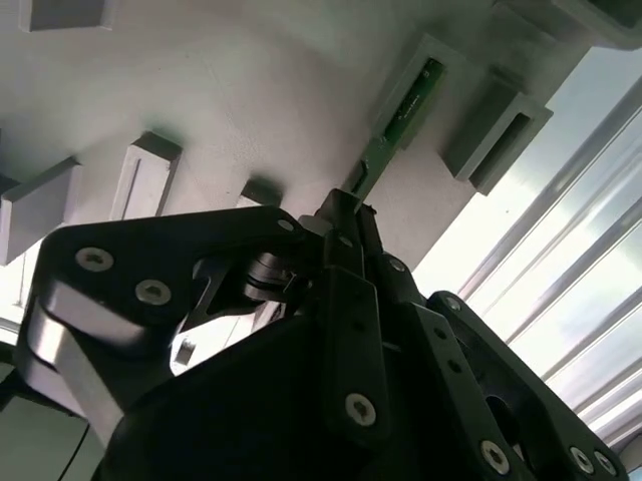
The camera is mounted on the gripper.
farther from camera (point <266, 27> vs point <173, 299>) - Point <266, 27>
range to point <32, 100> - 15.9 cm
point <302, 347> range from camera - 8.3 cm
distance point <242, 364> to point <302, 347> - 1.5 cm
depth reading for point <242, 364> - 7.2 cm
